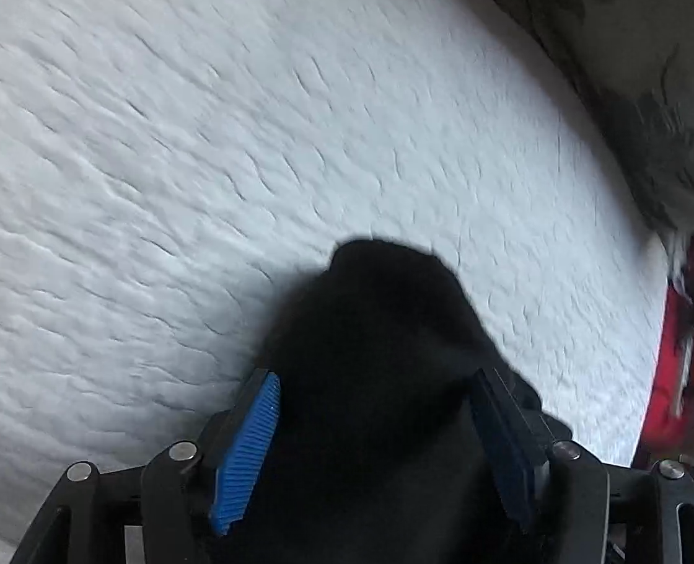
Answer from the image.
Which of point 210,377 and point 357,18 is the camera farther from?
point 357,18
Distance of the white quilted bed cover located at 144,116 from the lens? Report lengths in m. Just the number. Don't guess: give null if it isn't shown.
0.136
